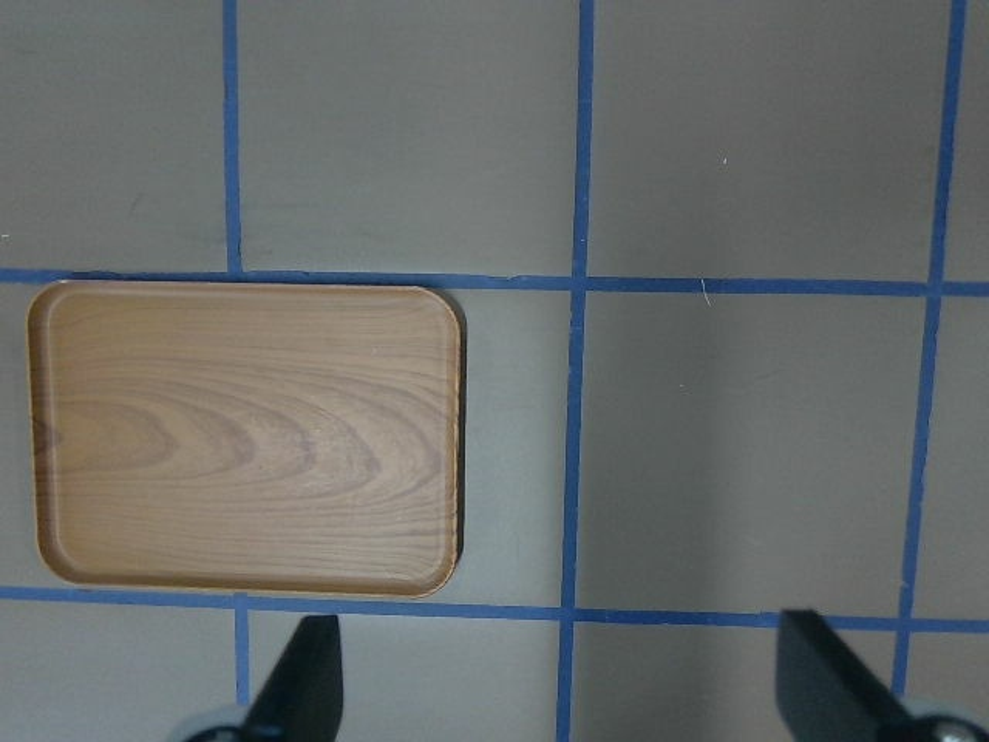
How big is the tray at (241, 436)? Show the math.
Actual span: about 31.0 cm
Edges: (35, 433), (458, 443)
Span in pixels = sqrt((458 - 35)^2 + (443 - 433)^2) = 423 px
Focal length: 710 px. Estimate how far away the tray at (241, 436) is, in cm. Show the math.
Depth = focal length * actual span / span in pixels = 710 * 31.0 / 423 = 52.0 cm
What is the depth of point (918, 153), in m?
0.480
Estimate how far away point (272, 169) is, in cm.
49.8
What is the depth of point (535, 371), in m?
0.506
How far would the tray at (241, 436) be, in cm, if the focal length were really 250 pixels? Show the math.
Depth = focal length * actual span / span in pixels = 250 * 31.0 / 423 = 18.3 cm
